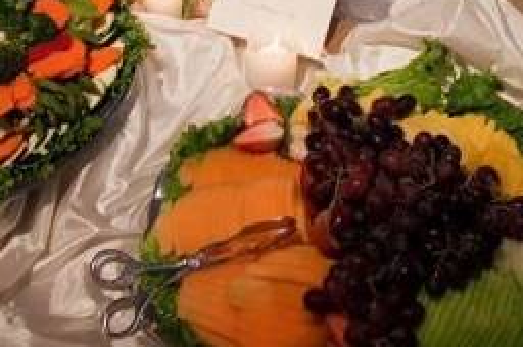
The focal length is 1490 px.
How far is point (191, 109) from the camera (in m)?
1.515
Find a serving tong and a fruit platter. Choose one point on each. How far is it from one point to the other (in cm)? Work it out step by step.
Serving tong: pixel (174, 272), depth ~ 127.5 cm
Fruit platter: pixel (383, 233), depth ~ 123.2 cm
Offset across the image ~ 17.9 cm
Depth offset = 127.5 - 123.2 = 4.3 cm
Distance = sqrt(offset across the image**2 + depth offset**2) = sqrt(17.9**2 + 4.3**2) = 18.4 cm
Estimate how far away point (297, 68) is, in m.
1.544
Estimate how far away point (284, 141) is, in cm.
136.7
